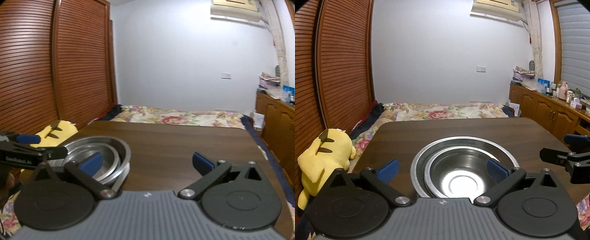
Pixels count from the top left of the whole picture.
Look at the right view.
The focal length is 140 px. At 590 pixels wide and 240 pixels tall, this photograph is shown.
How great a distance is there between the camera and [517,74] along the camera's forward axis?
1.957m

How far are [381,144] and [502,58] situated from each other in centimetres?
233.6

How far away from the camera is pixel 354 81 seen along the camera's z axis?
91.3 centimetres

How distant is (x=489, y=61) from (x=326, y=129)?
2.303 meters

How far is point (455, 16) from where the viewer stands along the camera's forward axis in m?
1.643

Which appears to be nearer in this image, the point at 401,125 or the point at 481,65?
the point at 401,125

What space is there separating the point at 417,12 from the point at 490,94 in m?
1.862

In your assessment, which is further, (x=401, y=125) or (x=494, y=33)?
(x=494, y=33)

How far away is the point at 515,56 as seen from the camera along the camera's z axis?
6.445ft

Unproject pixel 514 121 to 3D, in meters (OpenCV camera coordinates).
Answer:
(0.298, -0.033, 0.540)

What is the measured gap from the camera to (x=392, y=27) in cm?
162.4

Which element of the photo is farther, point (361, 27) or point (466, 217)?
point (361, 27)

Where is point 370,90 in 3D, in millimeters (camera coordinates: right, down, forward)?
(-729, -385, 1198)

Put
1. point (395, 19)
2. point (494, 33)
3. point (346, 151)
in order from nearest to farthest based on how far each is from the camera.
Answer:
point (346, 151) → point (395, 19) → point (494, 33)

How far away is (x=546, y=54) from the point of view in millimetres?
1496

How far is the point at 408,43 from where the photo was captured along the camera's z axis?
5.860 ft

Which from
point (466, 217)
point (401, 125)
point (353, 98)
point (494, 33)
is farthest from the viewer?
point (494, 33)

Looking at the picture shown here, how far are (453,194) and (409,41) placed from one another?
2207 mm

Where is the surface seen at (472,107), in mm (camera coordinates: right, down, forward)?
(307, -234, 1497)

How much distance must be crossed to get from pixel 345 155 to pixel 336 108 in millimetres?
368

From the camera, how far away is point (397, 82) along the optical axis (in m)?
2.053

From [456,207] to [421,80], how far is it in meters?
2.208

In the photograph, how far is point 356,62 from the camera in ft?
2.948
